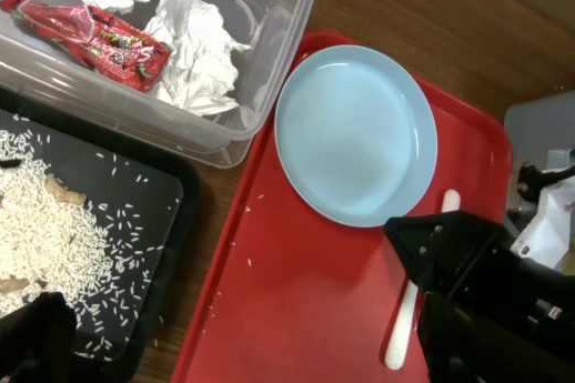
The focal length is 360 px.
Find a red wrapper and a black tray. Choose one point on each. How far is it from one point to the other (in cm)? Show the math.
Red wrapper: at (109, 46), depth ≈ 30.1 cm
Black tray: at (163, 199), depth ≈ 31.9 cm
Offset in the image plane ≈ 13.6 cm
Depth offset = 31.9 - 30.1 = 1.8 cm
Distance = √(offset in the image plane² + depth offset²) = √(13.6² + 1.8²) = 13.7 cm
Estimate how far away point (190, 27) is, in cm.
32.7
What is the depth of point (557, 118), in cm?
39.0
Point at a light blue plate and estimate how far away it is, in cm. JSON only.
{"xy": [355, 128], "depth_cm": 38.0}
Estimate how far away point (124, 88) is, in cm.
22.7
